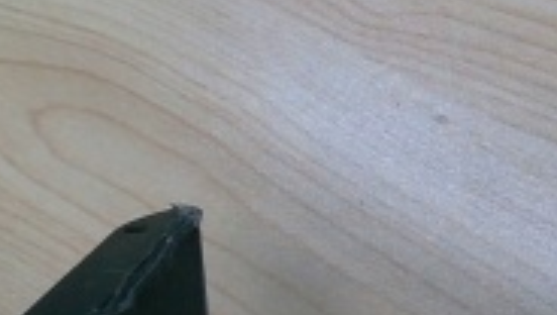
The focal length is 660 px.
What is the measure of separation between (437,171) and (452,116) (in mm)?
12

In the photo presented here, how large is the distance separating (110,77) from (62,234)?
0.035 meters

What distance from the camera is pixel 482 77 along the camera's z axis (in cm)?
13.0

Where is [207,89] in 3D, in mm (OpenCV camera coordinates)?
(-14, -13, 139)

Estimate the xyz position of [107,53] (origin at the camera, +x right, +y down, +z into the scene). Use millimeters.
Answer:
(-35, -21, 148)

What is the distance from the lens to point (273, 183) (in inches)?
5.01

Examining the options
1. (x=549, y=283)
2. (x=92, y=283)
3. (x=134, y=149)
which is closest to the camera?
(x=92, y=283)

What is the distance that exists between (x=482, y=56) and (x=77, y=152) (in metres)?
0.083

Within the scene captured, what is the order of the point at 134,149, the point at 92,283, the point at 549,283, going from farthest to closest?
the point at 134,149, the point at 549,283, the point at 92,283

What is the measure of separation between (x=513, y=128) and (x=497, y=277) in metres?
0.030

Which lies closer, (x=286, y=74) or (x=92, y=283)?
(x=92, y=283)

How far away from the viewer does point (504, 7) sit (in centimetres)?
13.7

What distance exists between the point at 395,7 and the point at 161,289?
8.7 cm

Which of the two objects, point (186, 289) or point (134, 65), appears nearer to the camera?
point (186, 289)

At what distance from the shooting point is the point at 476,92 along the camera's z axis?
0.129 metres

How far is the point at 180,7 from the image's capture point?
5.90 inches

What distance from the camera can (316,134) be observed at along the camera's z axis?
0.130 m

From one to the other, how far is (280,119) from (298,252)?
0.092 feet

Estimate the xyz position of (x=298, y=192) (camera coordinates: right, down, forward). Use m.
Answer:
(0.004, 0.007, 0.125)

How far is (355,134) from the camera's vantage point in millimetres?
129

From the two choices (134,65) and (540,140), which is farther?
(134,65)

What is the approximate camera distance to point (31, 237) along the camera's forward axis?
13.1 cm

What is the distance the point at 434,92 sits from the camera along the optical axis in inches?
5.13
